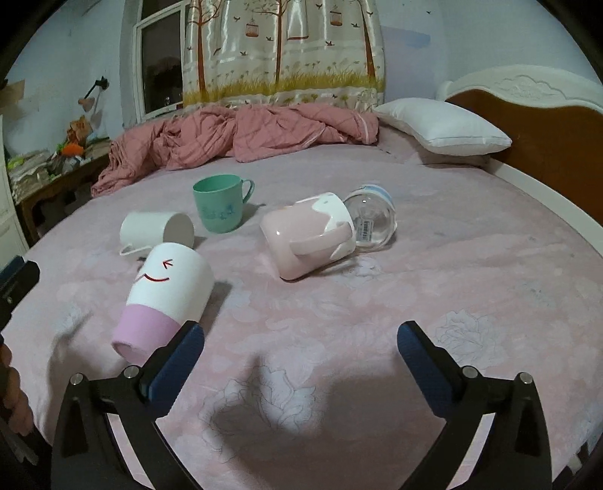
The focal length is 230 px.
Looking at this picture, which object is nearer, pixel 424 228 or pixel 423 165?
pixel 424 228

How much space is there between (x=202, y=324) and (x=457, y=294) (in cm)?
26.7

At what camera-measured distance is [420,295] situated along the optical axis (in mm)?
215

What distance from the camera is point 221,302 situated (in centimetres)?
23.4

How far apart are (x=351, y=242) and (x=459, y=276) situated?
0.141 meters

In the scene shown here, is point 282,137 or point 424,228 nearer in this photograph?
point 424,228

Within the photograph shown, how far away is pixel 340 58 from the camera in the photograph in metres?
0.884

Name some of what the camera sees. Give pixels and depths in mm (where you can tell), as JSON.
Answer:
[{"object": "crumpled pink quilt", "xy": [241, 136], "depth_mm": 981}, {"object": "plain white mug", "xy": [156, 230], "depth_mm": 278}, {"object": "clear glass jar", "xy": [371, 219]}, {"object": "cluttered desk", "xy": [49, 166]}, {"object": "pink mug", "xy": [309, 234], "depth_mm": 239}, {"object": "wooden headboard", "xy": [554, 124]}]

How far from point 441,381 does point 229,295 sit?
0.729ft

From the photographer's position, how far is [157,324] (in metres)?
0.145

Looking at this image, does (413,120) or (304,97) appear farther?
(304,97)

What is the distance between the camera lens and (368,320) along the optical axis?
0.646 ft

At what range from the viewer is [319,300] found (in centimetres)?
22.4

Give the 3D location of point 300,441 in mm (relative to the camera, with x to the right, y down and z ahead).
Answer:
(-1, 120, 113)

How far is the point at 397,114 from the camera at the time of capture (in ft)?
2.649

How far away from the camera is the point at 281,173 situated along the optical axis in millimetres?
678

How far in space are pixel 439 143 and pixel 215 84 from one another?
122.8 centimetres

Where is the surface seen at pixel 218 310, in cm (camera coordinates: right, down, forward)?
(-8.5, 5.7, 22.3)
